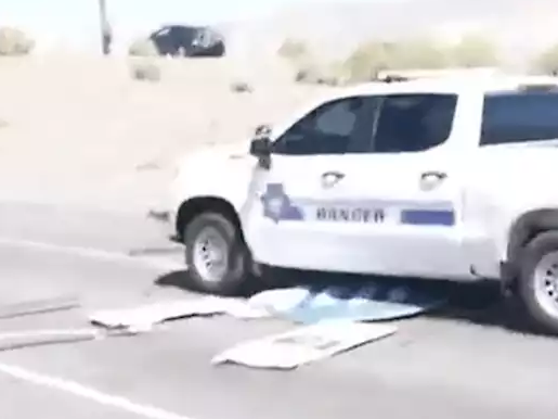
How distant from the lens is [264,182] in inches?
514

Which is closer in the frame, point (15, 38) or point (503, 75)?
point (503, 75)

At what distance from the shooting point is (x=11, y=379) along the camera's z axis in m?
10.2

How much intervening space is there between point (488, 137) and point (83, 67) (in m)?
35.1

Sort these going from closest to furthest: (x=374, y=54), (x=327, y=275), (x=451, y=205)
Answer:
(x=451, y=205), (x=327, y=275), (x=374, y=54)

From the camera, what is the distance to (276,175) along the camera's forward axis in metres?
13.0

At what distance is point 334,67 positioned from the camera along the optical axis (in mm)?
53284

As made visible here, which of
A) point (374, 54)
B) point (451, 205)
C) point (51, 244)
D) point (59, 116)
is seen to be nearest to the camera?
point (451, 205)

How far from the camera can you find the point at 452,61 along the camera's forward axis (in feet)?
167

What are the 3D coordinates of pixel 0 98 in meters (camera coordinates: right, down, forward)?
(-7.89, -3.15, 43.12)

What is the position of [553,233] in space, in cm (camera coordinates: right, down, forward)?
(199, 18, 1102)

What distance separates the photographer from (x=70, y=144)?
36024mm

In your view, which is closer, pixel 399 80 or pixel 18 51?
pixel 399 80

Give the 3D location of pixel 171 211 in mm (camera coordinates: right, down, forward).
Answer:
(-993, 15, 14087)

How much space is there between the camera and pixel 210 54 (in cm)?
6062

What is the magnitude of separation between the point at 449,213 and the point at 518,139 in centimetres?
90

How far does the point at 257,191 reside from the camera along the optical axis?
13134 mm

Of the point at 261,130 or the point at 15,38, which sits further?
the point at 15,38

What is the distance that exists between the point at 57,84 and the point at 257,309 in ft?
106

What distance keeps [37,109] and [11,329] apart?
29298mm

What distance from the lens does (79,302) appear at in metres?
13.5

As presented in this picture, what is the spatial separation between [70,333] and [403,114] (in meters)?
3.15

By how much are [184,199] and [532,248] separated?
12.7 feet
